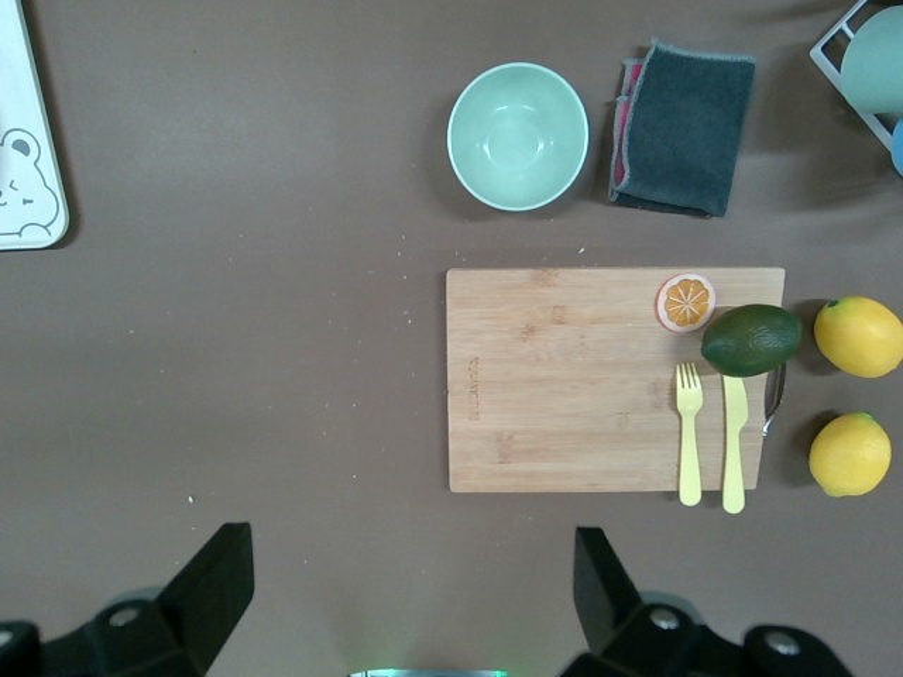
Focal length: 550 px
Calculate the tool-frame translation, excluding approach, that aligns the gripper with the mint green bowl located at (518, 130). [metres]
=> right by 0.072; up by 0.212
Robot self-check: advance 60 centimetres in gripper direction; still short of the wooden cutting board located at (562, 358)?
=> No
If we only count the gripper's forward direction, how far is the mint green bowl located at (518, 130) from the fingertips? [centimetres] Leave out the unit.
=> 36.2
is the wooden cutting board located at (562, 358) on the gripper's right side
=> Yes
